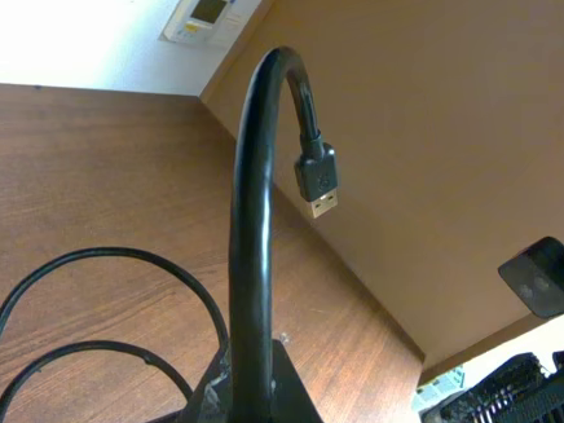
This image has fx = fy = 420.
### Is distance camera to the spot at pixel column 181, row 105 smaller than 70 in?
yes

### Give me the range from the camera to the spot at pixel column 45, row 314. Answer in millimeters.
428 mm

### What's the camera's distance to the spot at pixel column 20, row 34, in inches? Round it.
23 in

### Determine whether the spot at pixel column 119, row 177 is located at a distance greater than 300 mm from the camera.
yes

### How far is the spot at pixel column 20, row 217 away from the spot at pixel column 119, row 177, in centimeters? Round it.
19 cm

